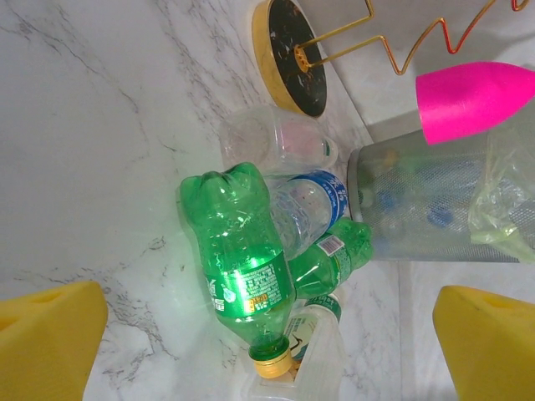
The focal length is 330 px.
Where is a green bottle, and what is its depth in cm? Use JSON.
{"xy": [226, 205], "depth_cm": 21.5}
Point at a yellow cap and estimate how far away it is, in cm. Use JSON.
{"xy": [273, 368], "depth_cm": 24.1}
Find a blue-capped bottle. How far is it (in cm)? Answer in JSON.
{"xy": [309, 202], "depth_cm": 29.2}
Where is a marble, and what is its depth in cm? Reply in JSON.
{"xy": [119, 88], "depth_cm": 21.2}
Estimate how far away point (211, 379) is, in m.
0.24
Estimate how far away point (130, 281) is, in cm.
19.9
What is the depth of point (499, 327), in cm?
7.0
